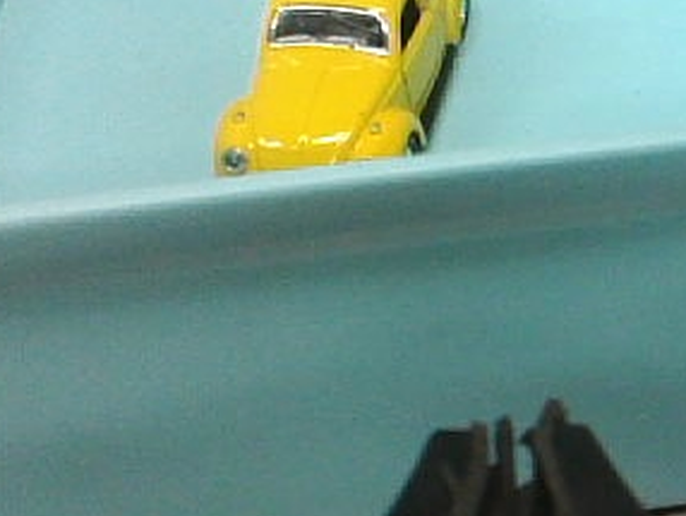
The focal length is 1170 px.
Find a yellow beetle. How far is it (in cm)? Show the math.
Position in the image: (370, 3)
Edges: (265, 33), (433, 91)
Span in the image = √((433 − 265)² + (91 − 33)²) = 178 px
Physical span ≈ 4.5 cm
Distance = focal length × physical span / span in the image = 1170 × 4.5 / 178 = 29.6 cm
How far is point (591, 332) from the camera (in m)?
0.179
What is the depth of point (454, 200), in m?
0.151
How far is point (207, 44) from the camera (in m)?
0.343
